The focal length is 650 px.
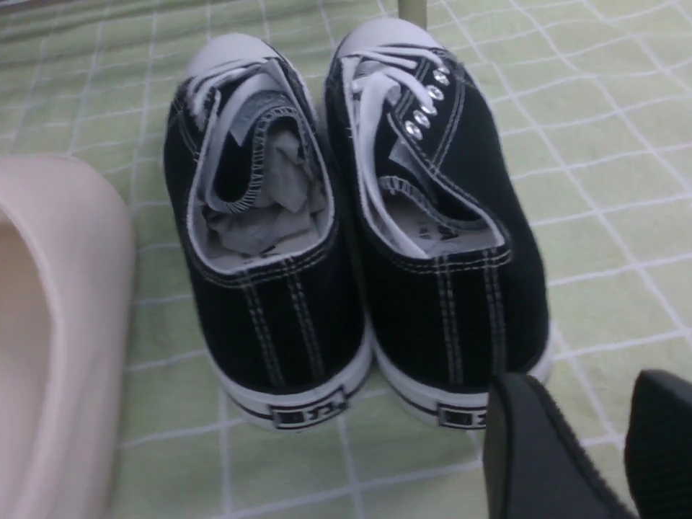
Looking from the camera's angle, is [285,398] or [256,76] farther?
[256,76]

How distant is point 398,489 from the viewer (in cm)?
23.6

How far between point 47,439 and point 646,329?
237mm

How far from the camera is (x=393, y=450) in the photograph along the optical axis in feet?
0.81

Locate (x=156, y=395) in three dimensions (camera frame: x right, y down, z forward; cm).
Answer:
(-8.3, 5.9, 28.2)

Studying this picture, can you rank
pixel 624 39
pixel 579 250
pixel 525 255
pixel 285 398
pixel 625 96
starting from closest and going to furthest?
1. pixel 525 255
2. pixel 285 398
3. pixel 579 250
4. pixel 625 96
5. pixel 624 39

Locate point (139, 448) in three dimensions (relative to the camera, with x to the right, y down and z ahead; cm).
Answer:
(-8.4, 7.7, 26.3)

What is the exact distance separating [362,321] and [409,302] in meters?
0.04

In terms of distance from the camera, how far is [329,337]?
0.23 meters

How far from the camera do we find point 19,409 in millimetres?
265

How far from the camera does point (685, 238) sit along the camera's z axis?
30.7 centimetres

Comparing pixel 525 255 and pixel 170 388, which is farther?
pixel 170 388

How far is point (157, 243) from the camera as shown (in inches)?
13.96

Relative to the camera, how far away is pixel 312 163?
257mm

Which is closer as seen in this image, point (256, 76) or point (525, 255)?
point (525, 255)

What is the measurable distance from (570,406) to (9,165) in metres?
0.27

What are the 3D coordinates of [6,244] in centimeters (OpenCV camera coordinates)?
(-17.9, -0.8, 34.0)

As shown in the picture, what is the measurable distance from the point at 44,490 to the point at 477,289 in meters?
0.16

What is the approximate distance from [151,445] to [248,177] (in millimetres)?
116

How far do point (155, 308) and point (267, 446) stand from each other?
0.337ft

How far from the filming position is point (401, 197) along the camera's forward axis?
23.5 centimetres

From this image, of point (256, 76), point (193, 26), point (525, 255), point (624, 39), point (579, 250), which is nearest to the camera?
point (525, 255)

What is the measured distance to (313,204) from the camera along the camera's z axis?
0.843ft
